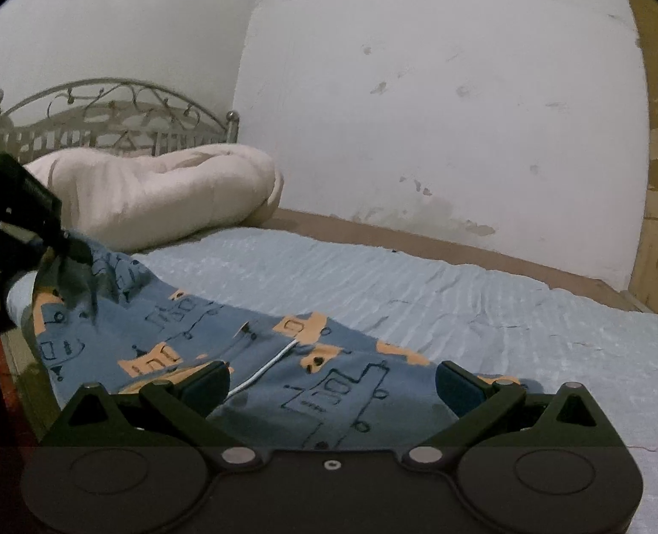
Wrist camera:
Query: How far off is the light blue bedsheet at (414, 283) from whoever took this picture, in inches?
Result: 19.0 in
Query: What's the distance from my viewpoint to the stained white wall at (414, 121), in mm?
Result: 1369 mm
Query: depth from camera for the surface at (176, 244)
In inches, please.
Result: 23.5 in
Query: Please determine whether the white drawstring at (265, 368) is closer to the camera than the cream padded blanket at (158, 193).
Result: yes
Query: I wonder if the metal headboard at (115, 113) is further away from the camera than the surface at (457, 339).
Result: yes
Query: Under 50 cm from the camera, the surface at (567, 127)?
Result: no
